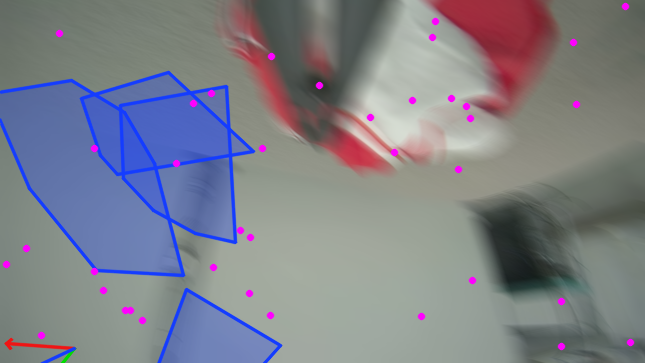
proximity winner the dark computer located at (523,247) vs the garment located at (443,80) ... The garment.
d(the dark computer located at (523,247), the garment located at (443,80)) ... 191.6 centimetres.
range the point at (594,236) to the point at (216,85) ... 283.7 centimetres.
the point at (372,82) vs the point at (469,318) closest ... The point at (372,82).
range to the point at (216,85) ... 24.0 centimetres.
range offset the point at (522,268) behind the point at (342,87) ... 144.9 centimetres.
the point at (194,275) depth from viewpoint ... 52.3 centimetres.
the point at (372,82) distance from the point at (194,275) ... 56.3 centimetres.
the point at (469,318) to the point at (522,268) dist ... 111.0 centimetres.
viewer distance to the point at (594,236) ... 186.5 centimetres.
